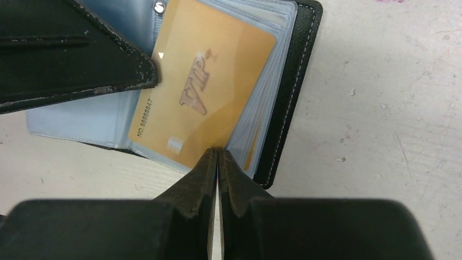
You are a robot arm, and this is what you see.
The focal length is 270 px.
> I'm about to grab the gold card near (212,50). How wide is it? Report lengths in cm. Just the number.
4.8
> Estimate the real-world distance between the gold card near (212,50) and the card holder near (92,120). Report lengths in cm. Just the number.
8.9
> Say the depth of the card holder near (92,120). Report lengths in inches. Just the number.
6.5
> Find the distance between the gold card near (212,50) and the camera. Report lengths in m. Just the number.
0.133
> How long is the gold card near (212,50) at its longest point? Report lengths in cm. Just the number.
8.4
